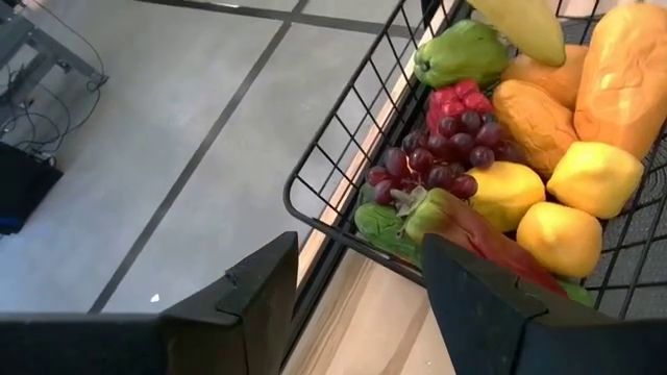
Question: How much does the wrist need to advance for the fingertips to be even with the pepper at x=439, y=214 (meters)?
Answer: 0.088 m

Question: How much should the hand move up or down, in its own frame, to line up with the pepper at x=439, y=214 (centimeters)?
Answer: 2.6 cm down

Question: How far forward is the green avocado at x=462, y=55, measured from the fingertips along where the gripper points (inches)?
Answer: 8.9 in

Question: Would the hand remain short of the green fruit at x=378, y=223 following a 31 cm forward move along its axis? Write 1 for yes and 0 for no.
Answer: 0

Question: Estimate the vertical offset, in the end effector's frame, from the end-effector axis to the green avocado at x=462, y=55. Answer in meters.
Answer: 0.066 m up

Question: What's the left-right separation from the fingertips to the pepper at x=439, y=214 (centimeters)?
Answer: 5.1 cm right

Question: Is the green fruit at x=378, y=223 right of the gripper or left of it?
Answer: right

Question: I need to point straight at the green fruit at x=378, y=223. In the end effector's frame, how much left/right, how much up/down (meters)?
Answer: 0.022 m right; 0.054 m down

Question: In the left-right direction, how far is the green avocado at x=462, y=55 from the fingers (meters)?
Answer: 0.102 m right

